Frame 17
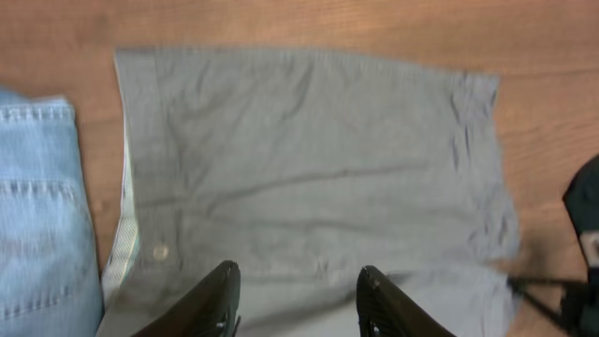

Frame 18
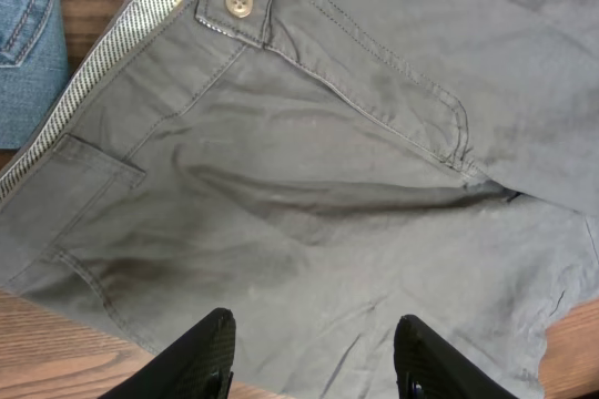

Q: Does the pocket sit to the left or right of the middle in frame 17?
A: Left.
